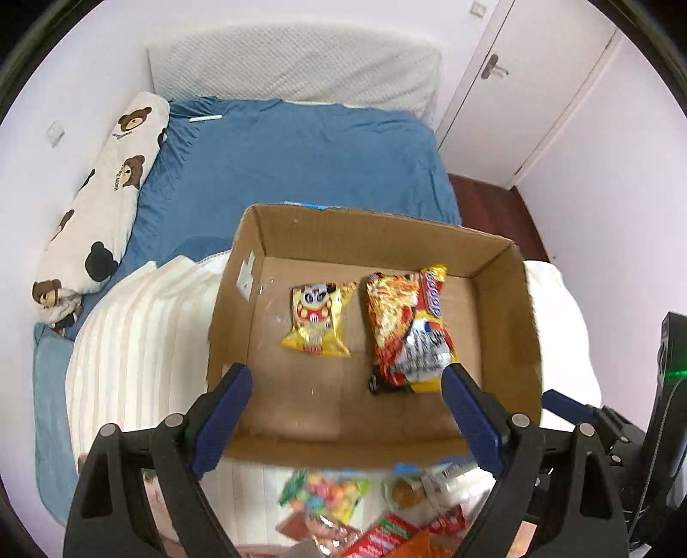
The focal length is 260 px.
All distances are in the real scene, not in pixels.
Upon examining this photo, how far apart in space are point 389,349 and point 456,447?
139 millimetres

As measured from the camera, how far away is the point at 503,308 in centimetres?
29.6

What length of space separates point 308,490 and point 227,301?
0.230m

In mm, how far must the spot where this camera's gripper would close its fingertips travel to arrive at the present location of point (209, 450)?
80

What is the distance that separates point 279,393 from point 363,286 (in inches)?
6.69

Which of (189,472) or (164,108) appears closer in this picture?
(189,472)

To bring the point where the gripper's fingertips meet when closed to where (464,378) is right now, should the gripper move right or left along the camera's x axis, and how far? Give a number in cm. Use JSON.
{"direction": "right", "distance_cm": 4.7}

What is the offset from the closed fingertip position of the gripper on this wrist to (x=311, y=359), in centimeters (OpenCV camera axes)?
(-3.8, 4.3, 16.7)

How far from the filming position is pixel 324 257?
13.42 inches

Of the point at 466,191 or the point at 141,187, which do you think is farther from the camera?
the point at 466,191

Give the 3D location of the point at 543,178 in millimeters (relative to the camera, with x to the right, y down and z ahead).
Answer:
(1453, -830, 1370)

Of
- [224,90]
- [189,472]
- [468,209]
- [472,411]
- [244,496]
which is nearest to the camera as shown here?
[189,472]

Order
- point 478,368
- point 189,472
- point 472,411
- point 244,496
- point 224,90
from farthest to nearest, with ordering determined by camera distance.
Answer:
1. point 224,90
2. point 478,368
3. point 244,496
4. point 472,411
5. point 189,472

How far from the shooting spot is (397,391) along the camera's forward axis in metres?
0.297

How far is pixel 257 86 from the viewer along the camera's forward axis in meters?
1.099

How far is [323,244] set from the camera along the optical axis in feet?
1.043

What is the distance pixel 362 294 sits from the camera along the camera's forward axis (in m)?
0.340

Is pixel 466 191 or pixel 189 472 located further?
pixel 466 191

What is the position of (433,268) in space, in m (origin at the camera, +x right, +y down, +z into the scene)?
(0.115, -0.032, 0.327)

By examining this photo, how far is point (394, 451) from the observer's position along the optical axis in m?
0.233

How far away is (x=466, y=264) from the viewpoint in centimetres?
33.4

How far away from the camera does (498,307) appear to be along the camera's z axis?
1.009 ft

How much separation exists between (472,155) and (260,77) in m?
1.458

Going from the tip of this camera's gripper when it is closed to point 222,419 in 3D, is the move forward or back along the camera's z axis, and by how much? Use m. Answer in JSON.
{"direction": "back", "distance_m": 0.054}

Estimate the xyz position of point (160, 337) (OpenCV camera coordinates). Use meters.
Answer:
(-0.232, 0.056, 0.271)

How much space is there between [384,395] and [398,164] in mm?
939

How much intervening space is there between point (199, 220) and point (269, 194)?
25.5 centimetres
